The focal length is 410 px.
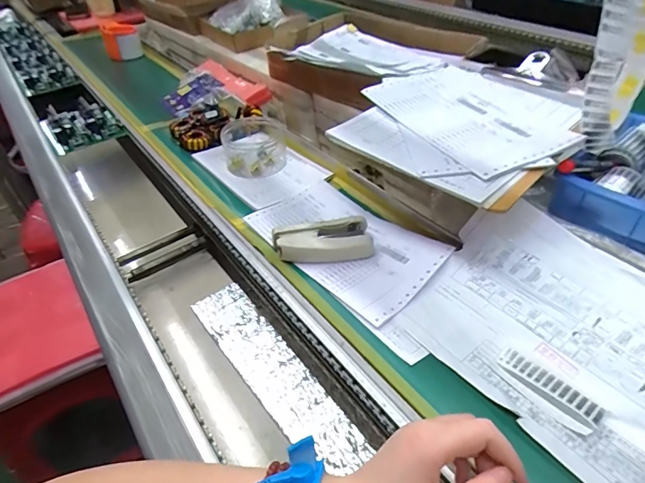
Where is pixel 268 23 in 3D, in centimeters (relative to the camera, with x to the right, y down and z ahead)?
(-12.8, -52.0, 98.9)

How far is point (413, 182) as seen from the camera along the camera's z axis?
0.72 metres

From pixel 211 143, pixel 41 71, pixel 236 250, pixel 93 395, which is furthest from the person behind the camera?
pixel 41 71

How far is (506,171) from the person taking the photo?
0.41 m

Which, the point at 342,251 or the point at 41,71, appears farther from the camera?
the point at 41,71

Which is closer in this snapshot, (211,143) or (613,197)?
(613,197)

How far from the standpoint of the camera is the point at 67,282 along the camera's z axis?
85.4 cm

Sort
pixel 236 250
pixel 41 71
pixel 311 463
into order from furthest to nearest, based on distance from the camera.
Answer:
pixel 41 71 → pixel 236 250 → pixel 311 463

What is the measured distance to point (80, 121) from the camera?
0.86 meters

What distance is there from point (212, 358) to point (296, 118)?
1.839ft

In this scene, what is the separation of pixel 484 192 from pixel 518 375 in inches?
6.70

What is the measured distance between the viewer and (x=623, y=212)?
0.43 m

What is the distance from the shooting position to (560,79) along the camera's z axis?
0.56 metres

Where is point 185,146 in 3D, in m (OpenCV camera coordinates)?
(-0.235, -0.163, 0.712)

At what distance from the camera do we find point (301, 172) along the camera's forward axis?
649 mm

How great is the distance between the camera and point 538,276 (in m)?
0.43

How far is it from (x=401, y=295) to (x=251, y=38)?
0.84m

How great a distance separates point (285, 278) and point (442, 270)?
7.02 inches

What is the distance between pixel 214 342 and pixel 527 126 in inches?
18.39

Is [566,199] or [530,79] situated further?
[530,79]

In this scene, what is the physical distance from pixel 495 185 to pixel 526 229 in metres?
0.09

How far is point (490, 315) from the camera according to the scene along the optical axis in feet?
1.38

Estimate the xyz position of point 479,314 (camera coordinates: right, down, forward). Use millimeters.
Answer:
(161, 75, 425)
